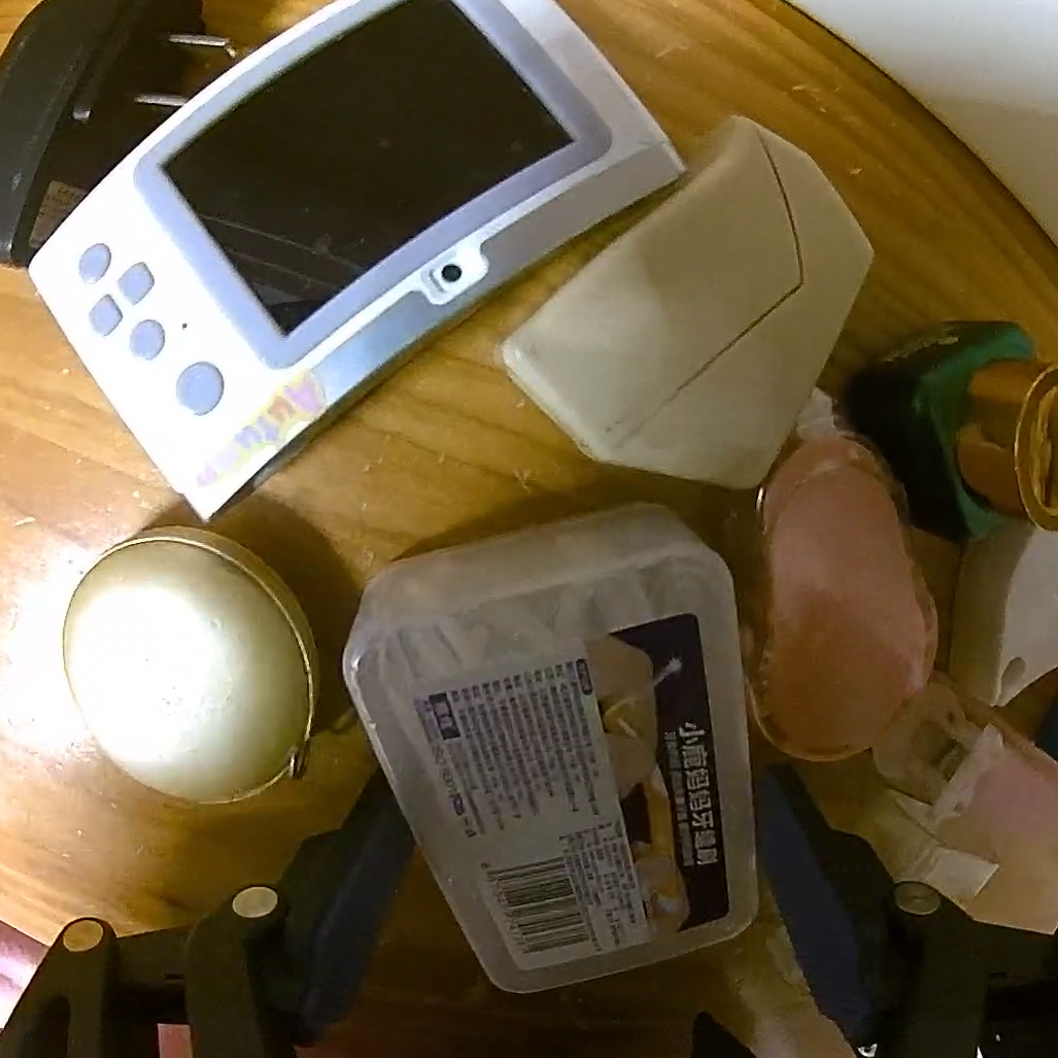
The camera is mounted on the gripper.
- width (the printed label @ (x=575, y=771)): 4.1 cm
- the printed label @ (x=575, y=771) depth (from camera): 9.3 cm
